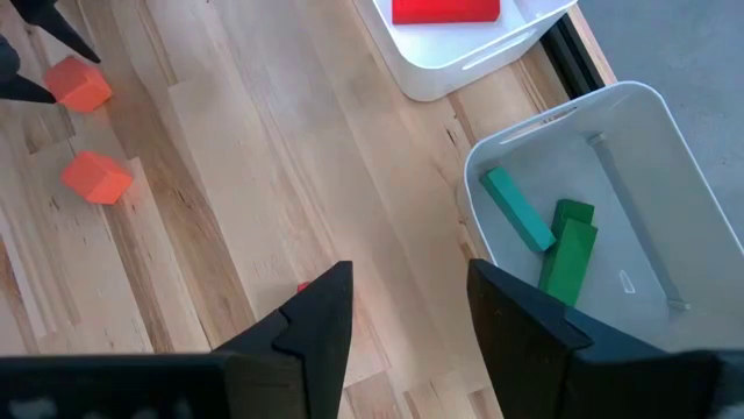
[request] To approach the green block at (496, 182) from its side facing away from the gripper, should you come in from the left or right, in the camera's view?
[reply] right
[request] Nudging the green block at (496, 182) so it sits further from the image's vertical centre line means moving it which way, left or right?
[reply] right
